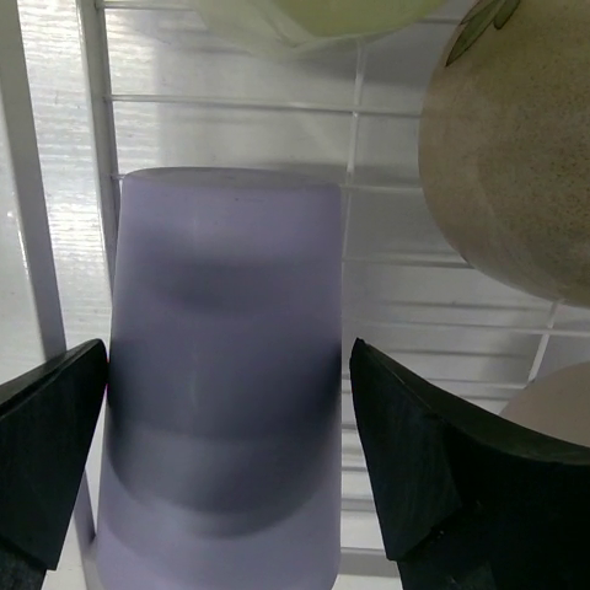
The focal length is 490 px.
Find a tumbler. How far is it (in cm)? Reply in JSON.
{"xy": [228, 246], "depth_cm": 10.9}
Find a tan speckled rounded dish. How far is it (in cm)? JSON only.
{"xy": [529, 161], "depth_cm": 11.8}
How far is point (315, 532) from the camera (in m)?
0.131
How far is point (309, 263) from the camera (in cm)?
11.7
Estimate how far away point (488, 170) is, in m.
0.129
